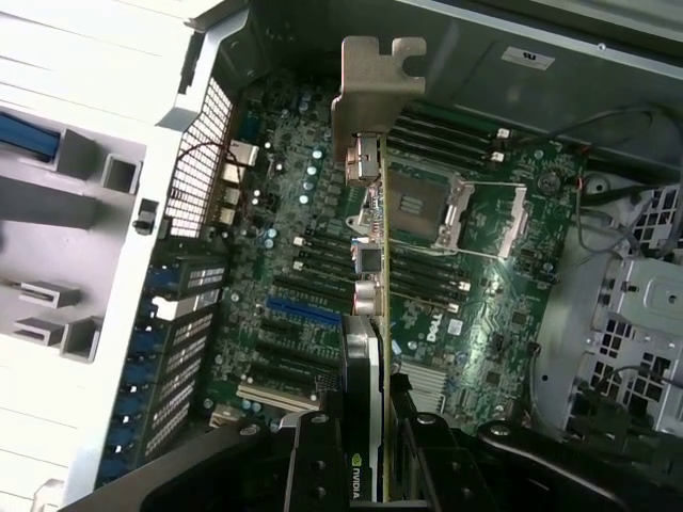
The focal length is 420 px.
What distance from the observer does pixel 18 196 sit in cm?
29.4

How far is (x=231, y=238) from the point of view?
376mm

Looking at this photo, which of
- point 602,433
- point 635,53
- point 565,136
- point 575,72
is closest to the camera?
point 635,53

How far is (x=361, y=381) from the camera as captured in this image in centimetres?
13.5

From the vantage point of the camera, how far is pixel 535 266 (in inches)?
14.87

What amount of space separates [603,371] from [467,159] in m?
0.226

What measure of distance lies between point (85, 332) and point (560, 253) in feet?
1.436

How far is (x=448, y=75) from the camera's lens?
320 millimetres

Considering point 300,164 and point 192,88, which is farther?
point 300,164

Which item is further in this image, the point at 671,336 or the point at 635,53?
the point at 671,336

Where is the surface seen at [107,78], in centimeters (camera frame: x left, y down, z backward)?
(22.2, -17.5, -39.6)

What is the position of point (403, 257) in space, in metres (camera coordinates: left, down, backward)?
(-0.057, -0.003, -0.377)

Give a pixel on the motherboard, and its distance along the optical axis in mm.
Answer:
[480, 309], 379 mm

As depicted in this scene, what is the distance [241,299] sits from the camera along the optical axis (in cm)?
38.1

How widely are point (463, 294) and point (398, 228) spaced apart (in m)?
0.083

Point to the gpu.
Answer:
(362, 353)

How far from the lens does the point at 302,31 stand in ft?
1.016

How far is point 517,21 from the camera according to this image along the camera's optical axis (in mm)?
226

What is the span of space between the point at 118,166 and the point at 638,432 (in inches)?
18.14
